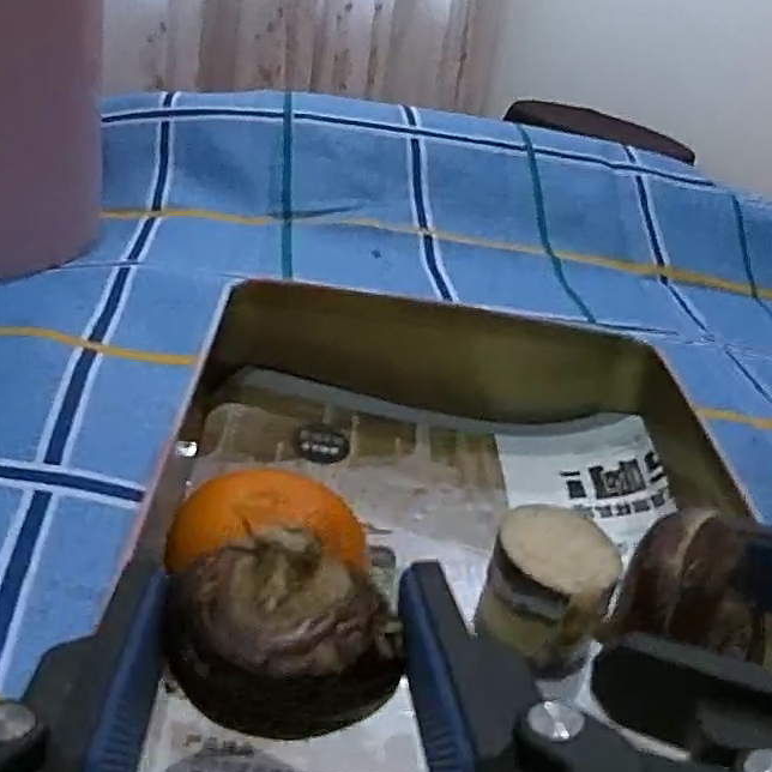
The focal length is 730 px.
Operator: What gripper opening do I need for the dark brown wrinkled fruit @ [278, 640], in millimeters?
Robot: approx. 34 mm
